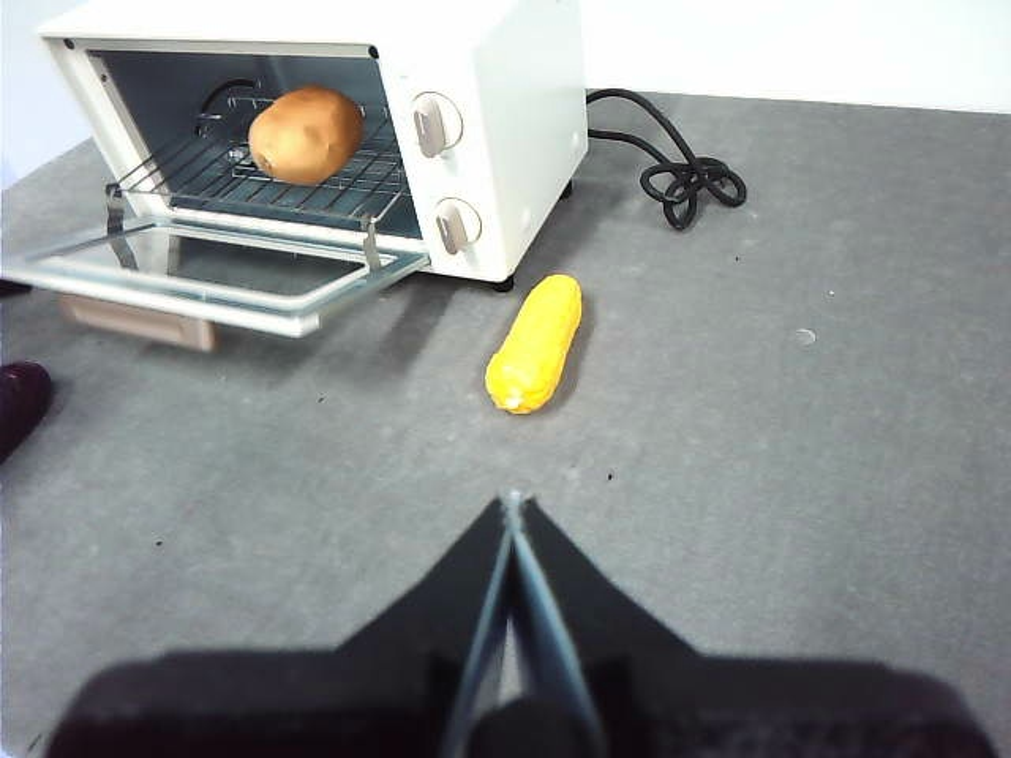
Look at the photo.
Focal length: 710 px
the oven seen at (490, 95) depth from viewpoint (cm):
45.0
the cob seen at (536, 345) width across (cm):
4.3
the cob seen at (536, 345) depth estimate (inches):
18.3
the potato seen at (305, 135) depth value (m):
0.500
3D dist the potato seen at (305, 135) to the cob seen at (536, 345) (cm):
22.2
